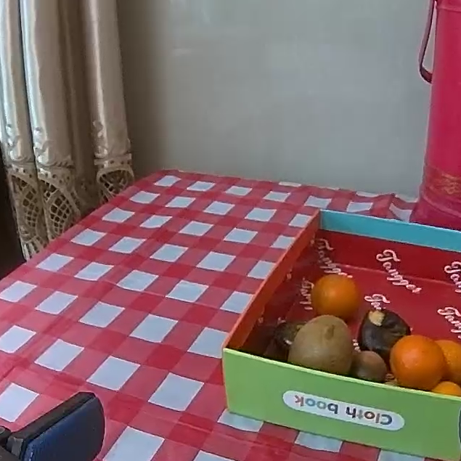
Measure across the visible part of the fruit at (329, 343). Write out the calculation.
True size: about 3.9 cm
Edge pixels: (295, 336), (352, 349)
Size in pixels = sqrt((352 - 295)^2 + (349 - 336)^2) = 58 px
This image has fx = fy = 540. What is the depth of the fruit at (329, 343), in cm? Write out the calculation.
Distance from the camera = focal length * true size / size in pixels = 540 * 3.9 / 58 = 36.3 cm
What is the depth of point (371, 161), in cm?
75.1
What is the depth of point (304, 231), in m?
0.499
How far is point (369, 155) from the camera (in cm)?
74.7
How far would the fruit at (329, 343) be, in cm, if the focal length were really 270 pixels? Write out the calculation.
Distance from the camera = focal length * true size / size in pixels = 270 * 3.9 / 58 = 18.2 cm
